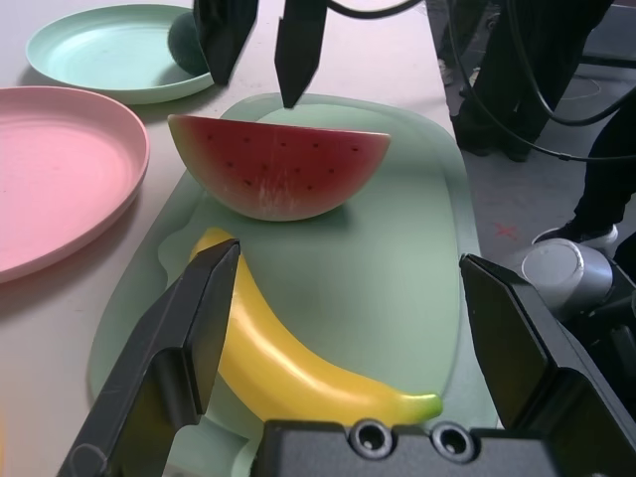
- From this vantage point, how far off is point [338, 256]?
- 25.4 cm
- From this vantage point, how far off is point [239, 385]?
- 16.9 cm
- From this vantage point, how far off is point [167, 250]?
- 24.8 cm
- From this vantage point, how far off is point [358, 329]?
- 22.0 cm
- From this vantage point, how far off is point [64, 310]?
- 21.8 cm
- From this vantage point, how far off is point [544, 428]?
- 8.1 cm
